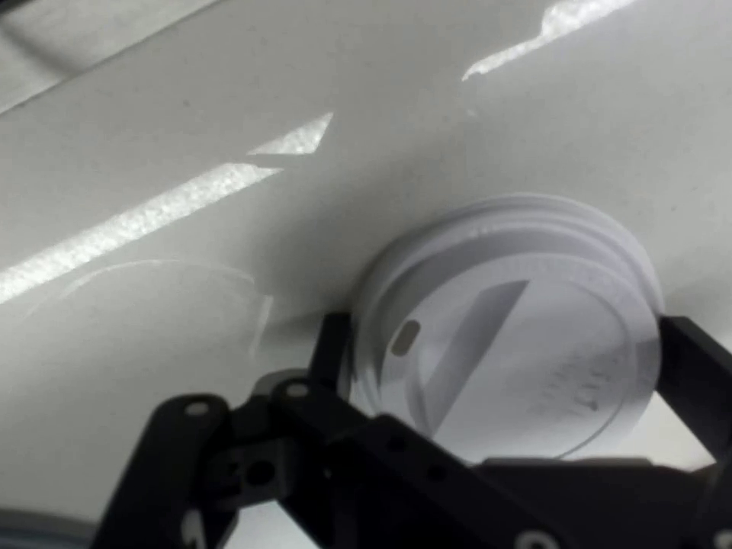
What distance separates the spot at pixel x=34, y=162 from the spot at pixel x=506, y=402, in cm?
13.6
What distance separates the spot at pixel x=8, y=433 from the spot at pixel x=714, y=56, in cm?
21.7
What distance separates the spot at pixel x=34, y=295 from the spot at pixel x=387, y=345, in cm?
9.5
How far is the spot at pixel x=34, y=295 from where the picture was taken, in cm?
15.3
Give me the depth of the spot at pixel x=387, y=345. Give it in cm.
14.5
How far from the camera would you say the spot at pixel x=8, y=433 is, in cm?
17.3
